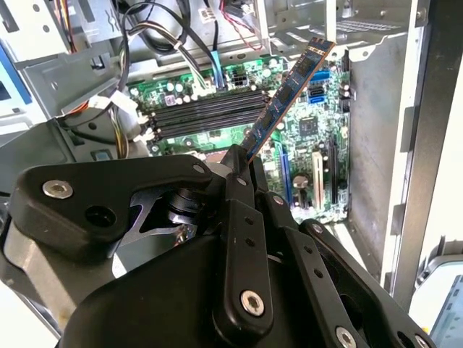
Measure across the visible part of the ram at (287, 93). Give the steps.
Real size ≈ 6.6 cm
Endpoints: (246, 155), (324, 39)
Size in pixels = √((324 - 246)² + (155 - 39)²) = 140 px
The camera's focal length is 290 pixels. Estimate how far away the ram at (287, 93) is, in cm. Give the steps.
Distance = focal length · real size / size in pixels = 290 · 6.6 / 140 = 13.7 cm
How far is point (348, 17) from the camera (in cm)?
28.7
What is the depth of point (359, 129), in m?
0.321
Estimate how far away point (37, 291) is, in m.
0.067
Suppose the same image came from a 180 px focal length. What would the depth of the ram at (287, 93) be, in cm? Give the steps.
Distance = focal length · real size / size in pixels = 180 · 6.6 / 140 = 8.5 cm
